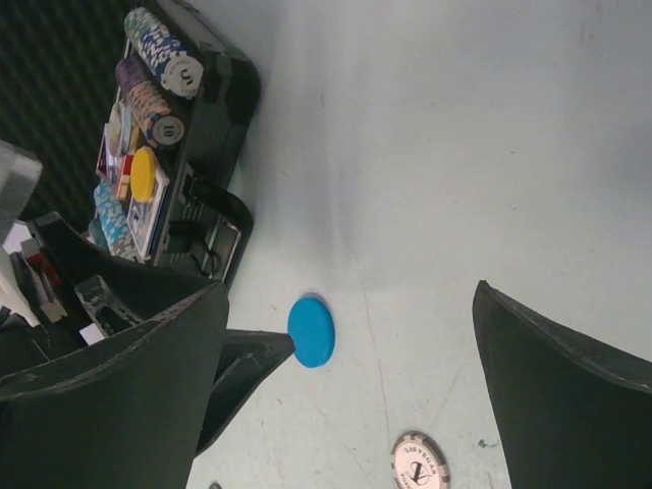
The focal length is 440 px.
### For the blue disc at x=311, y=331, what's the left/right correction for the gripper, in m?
0.028m left, approximately.

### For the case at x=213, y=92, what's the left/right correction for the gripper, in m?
0.108m left, approximately.

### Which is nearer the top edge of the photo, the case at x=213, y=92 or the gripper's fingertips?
The case at x=213, y=92 is nearer the top of the photo than the gripper's fingertips.

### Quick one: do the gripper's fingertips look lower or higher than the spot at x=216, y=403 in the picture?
The gripper's fingertips are higher in the picture.

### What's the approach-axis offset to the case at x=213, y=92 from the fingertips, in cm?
Estimated 22.9cm.

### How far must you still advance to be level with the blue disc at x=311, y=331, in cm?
About 6.9cm, forward only.

